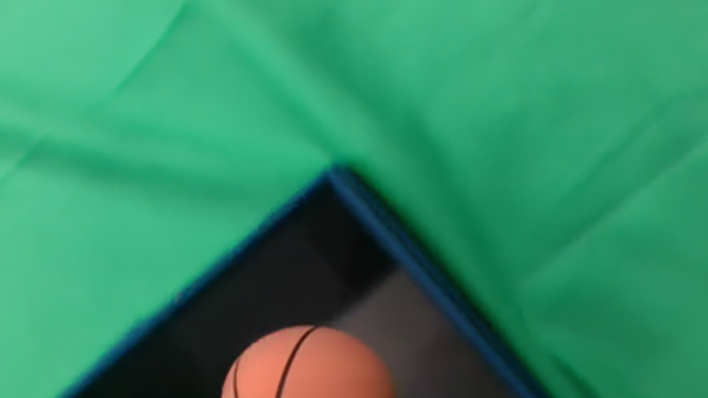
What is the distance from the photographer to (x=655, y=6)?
1.127 feet

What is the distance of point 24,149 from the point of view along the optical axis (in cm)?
35.7

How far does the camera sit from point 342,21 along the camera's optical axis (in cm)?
34.9

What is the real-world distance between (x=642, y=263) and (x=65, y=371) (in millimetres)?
251

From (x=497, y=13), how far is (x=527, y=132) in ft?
0.17

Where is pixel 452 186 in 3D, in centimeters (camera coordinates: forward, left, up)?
(34.9, -4.1, 0.5)

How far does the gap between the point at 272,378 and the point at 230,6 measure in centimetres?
22.5

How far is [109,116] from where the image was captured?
355mm

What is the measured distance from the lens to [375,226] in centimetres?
34.1

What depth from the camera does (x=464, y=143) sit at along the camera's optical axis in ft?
1.14

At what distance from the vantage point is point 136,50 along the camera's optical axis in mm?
354

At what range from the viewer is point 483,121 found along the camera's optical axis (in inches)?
13.70

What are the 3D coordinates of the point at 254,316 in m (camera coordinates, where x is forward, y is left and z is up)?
(0.351, 0.043, -0.050)

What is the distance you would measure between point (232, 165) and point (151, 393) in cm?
10.4

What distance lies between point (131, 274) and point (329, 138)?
104 mm

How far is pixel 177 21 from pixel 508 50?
5.54 inches

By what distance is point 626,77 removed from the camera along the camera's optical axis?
0.34m

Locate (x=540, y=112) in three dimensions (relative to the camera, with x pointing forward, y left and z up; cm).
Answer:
(34.7, -7.7, 3.6)
